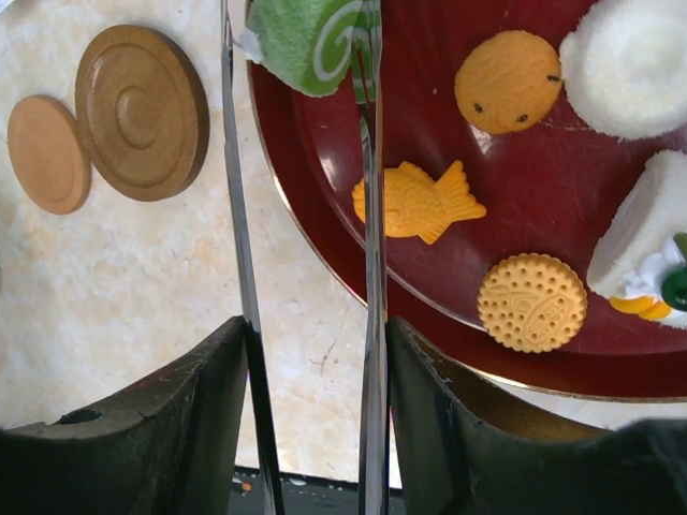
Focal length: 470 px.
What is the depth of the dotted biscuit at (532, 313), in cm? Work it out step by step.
Actual size ≈ 4.8 cm
Endpoints: (532, 253), (532, 352)
Size in the image = 352 - 253 = 99 px
Distance = focal length * actual size / size in the image = 470 * 4.8 / 99 = 22.8 cm
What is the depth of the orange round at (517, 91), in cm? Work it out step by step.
Actual size ≈ 4.2 cm
Endpoints: (474, 49), (543, 117)
Size in the image = sqrt((543 - 474)^2 + (117 - 49)^2) = 97 px
Distance = focal length * actual size / size in the image = 470 * 4.2 / 97 = 20.4 cm
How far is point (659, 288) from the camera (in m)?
0.155
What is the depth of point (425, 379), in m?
0.094
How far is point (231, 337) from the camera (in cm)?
12.1
